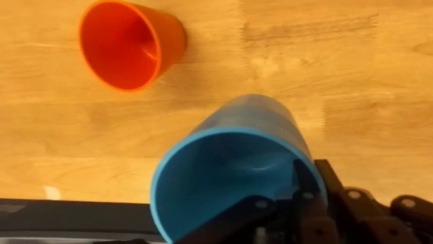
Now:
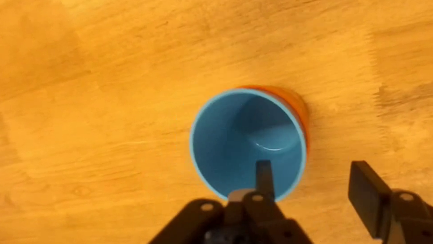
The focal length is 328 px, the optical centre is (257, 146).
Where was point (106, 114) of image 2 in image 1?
[12, 14]
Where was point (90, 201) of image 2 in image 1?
out of view
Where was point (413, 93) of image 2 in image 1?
[268, 32]
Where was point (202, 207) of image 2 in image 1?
on the gripper
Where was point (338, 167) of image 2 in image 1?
[211, 88]
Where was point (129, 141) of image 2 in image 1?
[34, 43]
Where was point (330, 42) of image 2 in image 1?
out of view
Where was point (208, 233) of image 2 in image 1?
on the gripper
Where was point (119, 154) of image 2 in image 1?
[25, 54]
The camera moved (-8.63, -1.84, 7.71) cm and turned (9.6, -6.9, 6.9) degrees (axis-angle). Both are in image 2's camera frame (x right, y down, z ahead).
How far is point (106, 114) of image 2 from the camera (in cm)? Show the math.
In image 1: (12, 14)
Lens distortion: small
With the camera's turn undone = (12, 14) rotated by (-9.6, 6.9, -6.9) degrees = (68, 106)
Disparity in x = 68 - 106 = -38 px
Pixels from centre = 68 - 257 = -189 px
Depth = (focal length * move right - pixels from centre * move ahead) / disparity = (328 * (-8.63) - (-189) * 7.71) / (-38) = (-2830.64 - (-1457.19)) / (-38) = -1373.45 / (-38) = 36.1 cm
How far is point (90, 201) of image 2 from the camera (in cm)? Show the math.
In image 1: out of view, so can't triangulate
Depth by eye ≈ 40.9 cm
